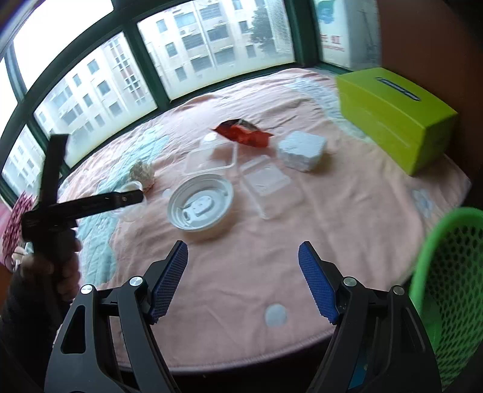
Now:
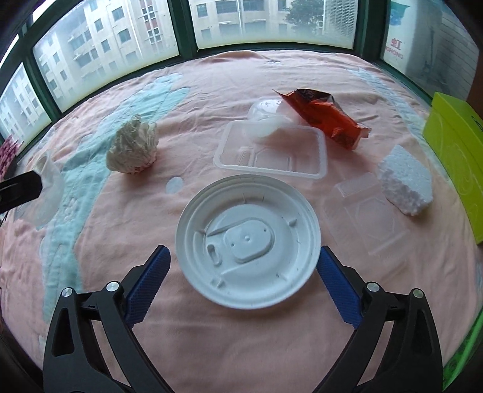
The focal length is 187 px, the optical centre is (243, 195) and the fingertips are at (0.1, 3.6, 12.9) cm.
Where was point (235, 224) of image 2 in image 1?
[195, 200]
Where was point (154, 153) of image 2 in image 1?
[153, 179]
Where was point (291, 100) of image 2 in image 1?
[218, 130]
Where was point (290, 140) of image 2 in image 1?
[224, 153]
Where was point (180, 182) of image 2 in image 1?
[169, 190]
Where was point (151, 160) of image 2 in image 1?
[151, 183]
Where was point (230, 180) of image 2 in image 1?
[190, 180]
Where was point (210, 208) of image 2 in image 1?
[184, 197]
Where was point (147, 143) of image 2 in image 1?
[148, 173]
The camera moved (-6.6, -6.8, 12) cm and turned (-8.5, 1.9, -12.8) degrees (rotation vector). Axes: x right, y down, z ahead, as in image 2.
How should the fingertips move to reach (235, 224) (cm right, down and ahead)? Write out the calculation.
In image 1: (195, 200)
Lens distortion: small
Without the rotation = (195, 200) rotated by (8.5, -1.9, 12.8) degrees = (191, 161)
Disparity in y = 161 - 224 = -63 px
Pixels from centre = 161 - 195 = -34 px
Depth = (focal length * move down - pixels from centre * move ahead) / disparity = (187 * (-6.8) - (-34) * 12) / (-63) = (-1271.6 - (-408)) / (-63) = -863.6 / (-63) = 13.7 cm
Right of the camera = (x - centre x) * depth / focal length = (235 - 243) * 13.7 / 187 = -0.6 cm
Down from the camera = (y - centre y) * depth / focal length = (224 - 195) * 13.7 / 187 = 2.1 cm
From the fingertips = (right, down, depth) - fingertips = (-0.6, 2.1, 13.7) - (0.1, 3.6, 12.9) = (-0.7, -1.5, 0.8) cm
Between the fingers? maybe
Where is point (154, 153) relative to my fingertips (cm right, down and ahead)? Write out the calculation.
In image 1: (153, 179)
Lens distortion: too large to triangulate
Depth: about 17.5 cm
Right of the camera: about -9.2 cm
Down from the camera: about -4.3 cm
From the fingertips = (right, down, depth) - fingertips = (-9.2, -4.3, 17.5) - (0.1, 3.6, 12.9) = (-9.3, -7.9, 4.6) cm
Between the fingers? no
